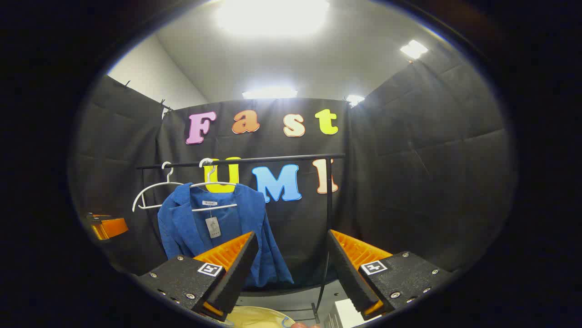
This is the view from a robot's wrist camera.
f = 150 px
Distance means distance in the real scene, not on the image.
From the point at x=181, y=196 to the point at x=187, y=193 it is 2 centimetres.
The point at x=181, y=196 lies at roughly 32 centimetres from the camera.
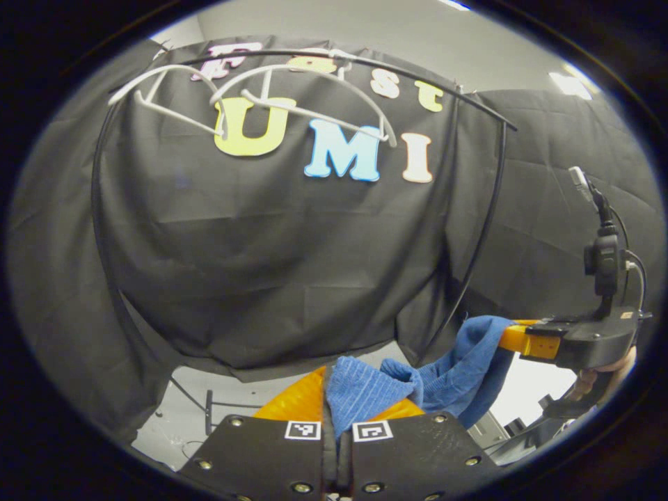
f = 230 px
From the point at x=425, y=301 to the point at x=378, y=91 it is 132 centimetres.
The point at x=209, y=285 lies at roughly 83 centimetres from the camera.
